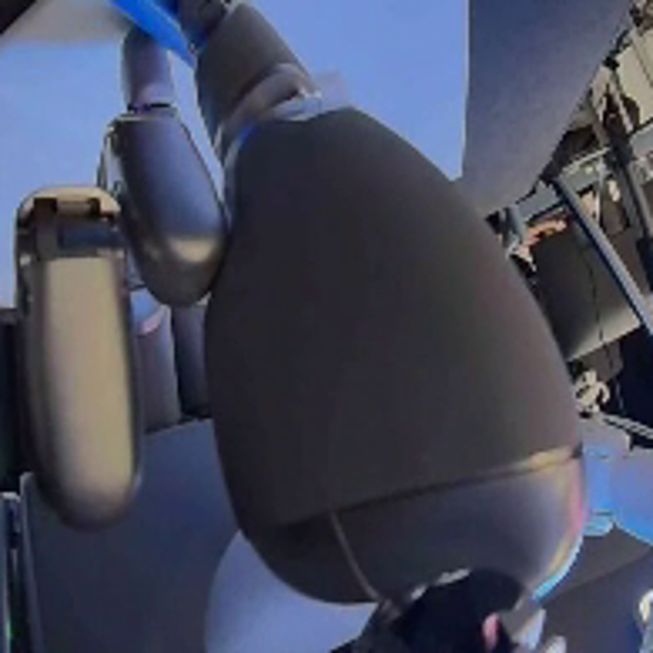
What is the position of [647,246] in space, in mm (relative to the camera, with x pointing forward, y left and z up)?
(728, -592, 74)

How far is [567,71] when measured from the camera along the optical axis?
0.30 meters

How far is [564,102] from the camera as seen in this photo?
36.2cm

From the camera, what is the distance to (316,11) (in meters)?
0.14

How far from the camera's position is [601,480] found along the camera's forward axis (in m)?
0.51

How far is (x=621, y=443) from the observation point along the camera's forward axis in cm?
53.6

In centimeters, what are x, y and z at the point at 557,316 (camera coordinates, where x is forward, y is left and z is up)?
(148.9, -79.3, -1.2)

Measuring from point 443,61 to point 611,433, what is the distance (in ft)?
1.65

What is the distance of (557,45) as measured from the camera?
0.25 m

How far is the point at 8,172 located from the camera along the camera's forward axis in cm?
15.1

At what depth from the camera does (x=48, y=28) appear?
0.323 ft

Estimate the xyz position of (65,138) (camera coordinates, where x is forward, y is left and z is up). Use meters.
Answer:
(0.148, 0.101, 0.054)

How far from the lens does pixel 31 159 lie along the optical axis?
0.15m
